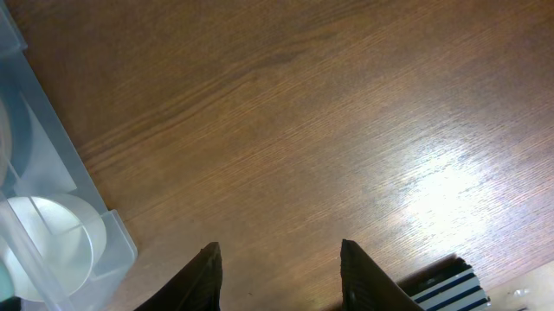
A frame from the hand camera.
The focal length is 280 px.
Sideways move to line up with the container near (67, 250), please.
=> 229 mm to the left
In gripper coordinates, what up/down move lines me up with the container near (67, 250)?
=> 152 mm down
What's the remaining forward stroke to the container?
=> 162 mm
